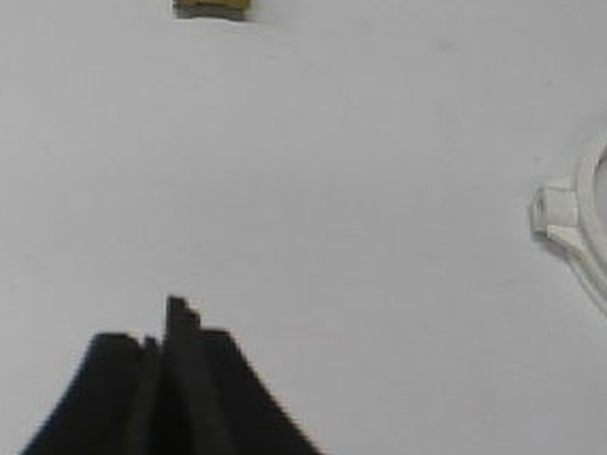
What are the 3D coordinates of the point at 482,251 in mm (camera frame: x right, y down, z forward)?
(67, 9, 415)

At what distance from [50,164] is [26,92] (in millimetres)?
39

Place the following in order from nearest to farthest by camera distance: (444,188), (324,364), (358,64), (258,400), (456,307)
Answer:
(258,400) < (324,364) < (456,307) < (444,188) < (358,64)

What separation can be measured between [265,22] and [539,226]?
0.148 meters

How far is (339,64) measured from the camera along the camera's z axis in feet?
1.508

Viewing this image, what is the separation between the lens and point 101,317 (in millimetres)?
367

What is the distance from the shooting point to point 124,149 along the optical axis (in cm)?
41.2

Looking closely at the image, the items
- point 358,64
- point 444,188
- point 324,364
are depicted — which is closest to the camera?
point 324,364

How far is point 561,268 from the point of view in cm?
41.7

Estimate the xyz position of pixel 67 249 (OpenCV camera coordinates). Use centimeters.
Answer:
(-8.7, 0.9, 38.0)

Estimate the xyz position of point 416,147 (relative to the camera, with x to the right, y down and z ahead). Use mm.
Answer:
(46, -33, 440)

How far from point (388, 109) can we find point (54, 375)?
0.185 meters

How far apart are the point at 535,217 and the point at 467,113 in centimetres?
5.8

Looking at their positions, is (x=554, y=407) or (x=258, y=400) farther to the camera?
(x=554, y=407)

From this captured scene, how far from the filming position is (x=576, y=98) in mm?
472

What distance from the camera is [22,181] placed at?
1.291ft

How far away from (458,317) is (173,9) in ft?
0.608

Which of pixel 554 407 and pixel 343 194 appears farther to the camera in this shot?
pixel 343 194

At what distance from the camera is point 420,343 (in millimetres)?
386

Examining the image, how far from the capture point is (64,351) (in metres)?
0.357

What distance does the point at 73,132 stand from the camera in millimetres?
412

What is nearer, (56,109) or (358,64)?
(56,109)

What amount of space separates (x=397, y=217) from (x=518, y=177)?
0.190ft
